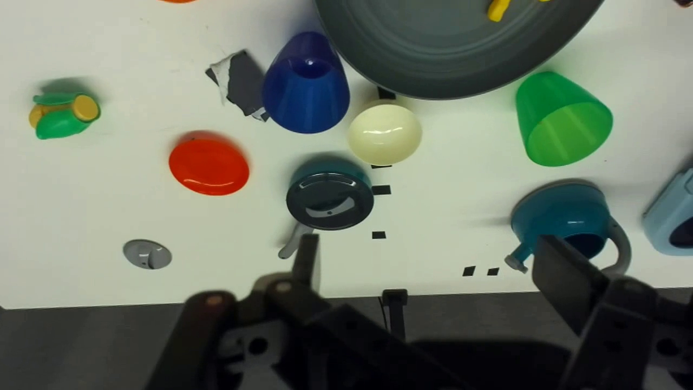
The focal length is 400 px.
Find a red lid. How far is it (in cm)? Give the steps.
Position in the image: (208, 163)
Endpoints: (169, 164), (248, 170)
Apparent size = sqrt((248 - 169)^2 + (170 - 164)^2) = 79 px
True size: about 9.5 cm
Distance = focal length * true size / apparent size = 400 * 9.5 / 79 = 48.1 cm
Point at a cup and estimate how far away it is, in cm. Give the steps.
Position in the image: (564, 117)
Endpoints: (516, 96), (595, 150)
Apparent size = sqrt((595 - 516)^2 + (150 - 96)^2) = 96 px
True size: about 9.2 cm
Distance = focal length * true size / apparent size = 400 * 9.2 / 96 = 38.3 cm
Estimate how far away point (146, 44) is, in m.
0.389
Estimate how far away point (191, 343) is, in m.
0.093
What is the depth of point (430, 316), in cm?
109.2
